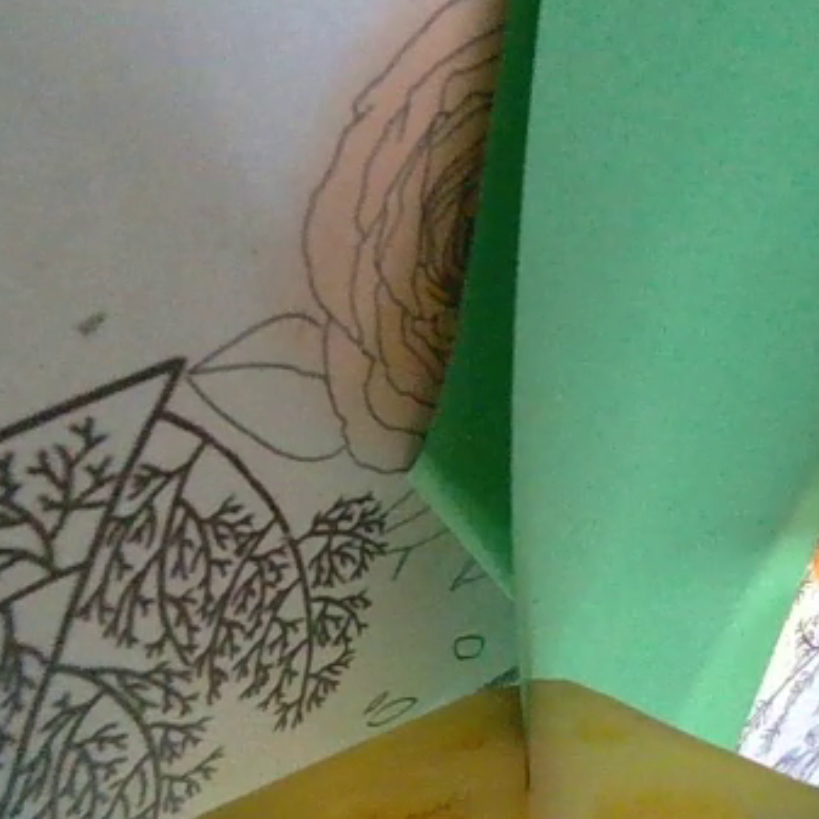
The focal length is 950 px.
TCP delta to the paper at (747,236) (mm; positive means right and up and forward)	+23, +42, +27
